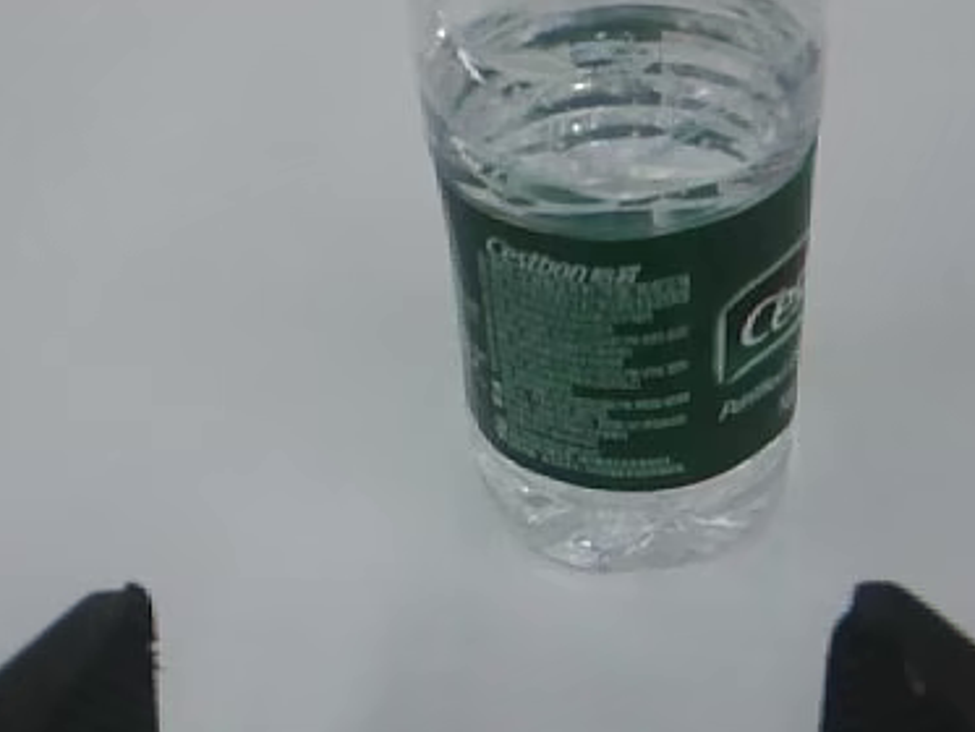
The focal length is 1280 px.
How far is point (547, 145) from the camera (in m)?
0.178
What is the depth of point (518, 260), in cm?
18.7
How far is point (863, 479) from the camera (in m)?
0.243
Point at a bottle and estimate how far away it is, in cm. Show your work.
Location: (631, 226)
Endpoints: (437, 173), (811, 173)
Size in the image = 811 - 437 = 374 px
Physical size: about 5.4 cm
Distance = focal length * physical size / size in the image = 1280 * 5.4 / 374 = 18.5 cm
